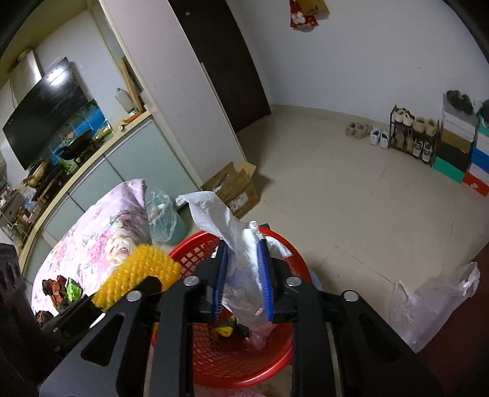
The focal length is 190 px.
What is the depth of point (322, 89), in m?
1.45
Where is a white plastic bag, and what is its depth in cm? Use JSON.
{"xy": [241, 296], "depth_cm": 10.6}
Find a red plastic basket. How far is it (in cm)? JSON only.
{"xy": [225, 356], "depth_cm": 21.1}
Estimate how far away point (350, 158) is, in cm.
116.8
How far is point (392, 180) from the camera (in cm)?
90.2
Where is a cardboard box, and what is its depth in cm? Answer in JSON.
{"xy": [231, 183], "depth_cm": 102.8}
